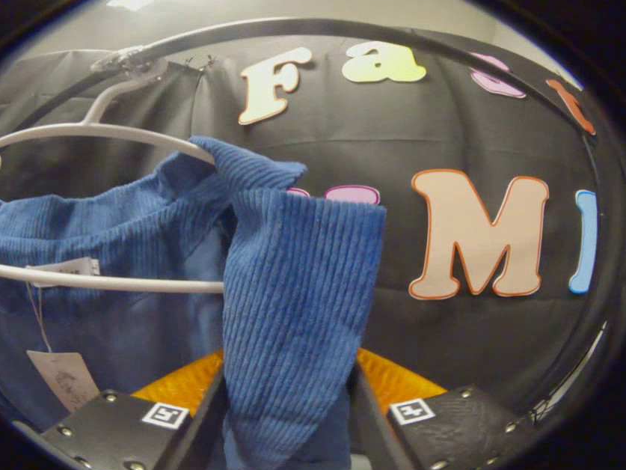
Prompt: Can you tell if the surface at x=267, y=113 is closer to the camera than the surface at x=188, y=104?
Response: yep

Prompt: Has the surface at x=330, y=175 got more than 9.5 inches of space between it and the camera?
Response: yep

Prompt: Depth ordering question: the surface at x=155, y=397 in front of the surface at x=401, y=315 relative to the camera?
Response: yep

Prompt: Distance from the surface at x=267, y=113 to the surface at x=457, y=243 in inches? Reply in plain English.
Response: About 26.1 inches, straight-line.

